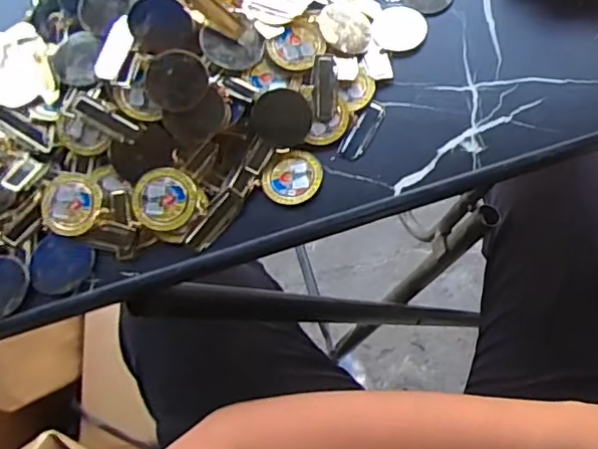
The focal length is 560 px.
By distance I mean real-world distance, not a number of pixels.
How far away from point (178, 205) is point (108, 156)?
5.3cm

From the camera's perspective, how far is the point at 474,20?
376 millimetres

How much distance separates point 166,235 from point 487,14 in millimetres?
262

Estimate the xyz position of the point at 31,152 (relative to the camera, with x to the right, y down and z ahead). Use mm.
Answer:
(-157, -46, 395)

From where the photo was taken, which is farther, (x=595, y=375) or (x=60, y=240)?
(x=595, y=375)

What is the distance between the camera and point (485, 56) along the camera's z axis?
0.36 m

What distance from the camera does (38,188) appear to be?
0.39 meters

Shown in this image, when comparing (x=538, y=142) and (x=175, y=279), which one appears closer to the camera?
(x=538, y=142)

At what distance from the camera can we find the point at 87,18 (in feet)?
1.27

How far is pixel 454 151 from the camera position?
0.35 metres

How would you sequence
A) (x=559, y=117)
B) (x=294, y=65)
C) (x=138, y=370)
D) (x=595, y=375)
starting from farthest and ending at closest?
(x=138, y=370) > (x=595, y=375) > (x=294, y=65) > (x=559, y=117)

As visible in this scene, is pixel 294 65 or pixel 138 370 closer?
pixel 294 65

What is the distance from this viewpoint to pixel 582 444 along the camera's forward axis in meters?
0.30

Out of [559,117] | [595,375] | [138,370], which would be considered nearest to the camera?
[559,117]

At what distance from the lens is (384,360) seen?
1005 millimetres

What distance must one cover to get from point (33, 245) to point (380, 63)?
0.24 m

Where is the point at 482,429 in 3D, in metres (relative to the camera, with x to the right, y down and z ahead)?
(0.107, 0.118, 0.310)

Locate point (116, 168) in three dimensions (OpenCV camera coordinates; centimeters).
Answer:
(-10.5, -3.6, 37.9)

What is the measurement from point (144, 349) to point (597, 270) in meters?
0.42

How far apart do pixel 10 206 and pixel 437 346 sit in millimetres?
756

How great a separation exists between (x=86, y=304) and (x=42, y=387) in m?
0.55

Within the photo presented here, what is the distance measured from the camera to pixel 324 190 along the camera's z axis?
36.3cm

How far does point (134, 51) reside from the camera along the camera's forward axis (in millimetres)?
374
